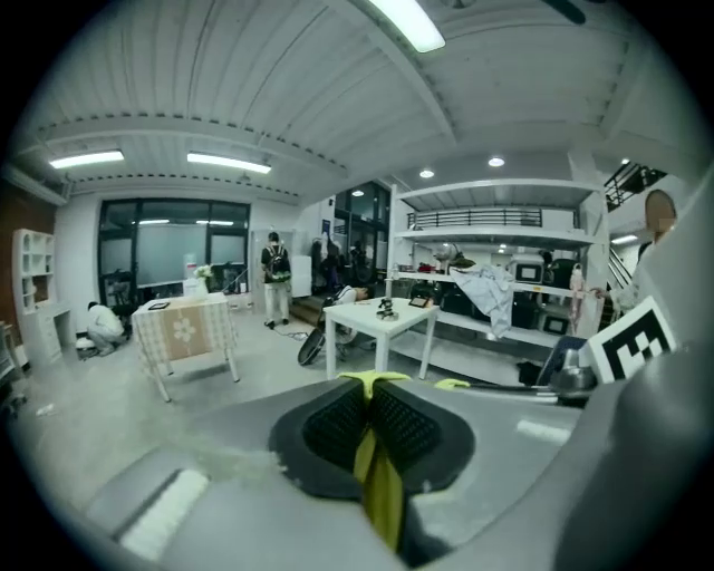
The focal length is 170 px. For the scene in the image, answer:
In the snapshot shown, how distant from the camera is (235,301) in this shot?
3.150 m

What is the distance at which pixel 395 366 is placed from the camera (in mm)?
1744

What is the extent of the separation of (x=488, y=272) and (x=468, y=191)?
772 mm

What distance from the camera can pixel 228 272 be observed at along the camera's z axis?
3247mm

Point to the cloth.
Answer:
(382, 490)

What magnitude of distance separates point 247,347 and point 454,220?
794.3cm

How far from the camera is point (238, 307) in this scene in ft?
10.444

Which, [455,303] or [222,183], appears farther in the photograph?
[222,183]

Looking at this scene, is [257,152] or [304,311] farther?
[304,311]

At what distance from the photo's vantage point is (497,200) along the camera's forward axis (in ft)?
4.302

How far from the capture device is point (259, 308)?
133.78 inches

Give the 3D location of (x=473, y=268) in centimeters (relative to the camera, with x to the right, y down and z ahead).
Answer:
(100.3, -20.3, 135.2)

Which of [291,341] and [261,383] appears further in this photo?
[291,341]

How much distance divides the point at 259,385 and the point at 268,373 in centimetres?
20.0

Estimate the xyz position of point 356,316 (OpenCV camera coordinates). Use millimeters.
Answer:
(-34, 165, 1080)

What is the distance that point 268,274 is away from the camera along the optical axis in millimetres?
2598

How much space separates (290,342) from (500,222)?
779.2 centimetres

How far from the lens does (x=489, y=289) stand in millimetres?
1135
